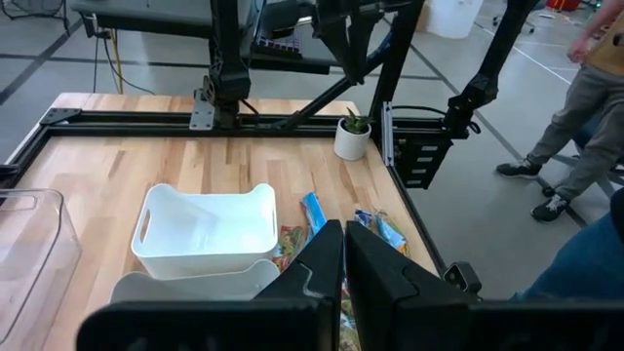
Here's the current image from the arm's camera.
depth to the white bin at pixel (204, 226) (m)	0.53
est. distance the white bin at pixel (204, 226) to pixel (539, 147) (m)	2.24
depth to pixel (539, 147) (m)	2.02
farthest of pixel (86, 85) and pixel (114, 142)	pixel (86, 85)
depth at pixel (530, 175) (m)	2.17
